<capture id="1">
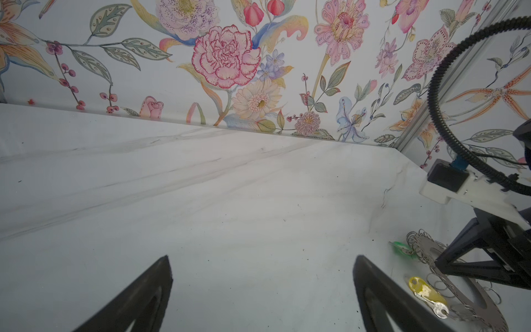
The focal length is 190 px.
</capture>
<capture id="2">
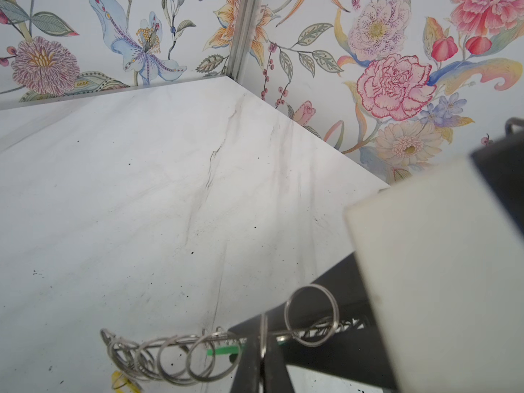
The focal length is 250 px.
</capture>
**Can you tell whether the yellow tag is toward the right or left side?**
left

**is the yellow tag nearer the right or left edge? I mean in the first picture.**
right

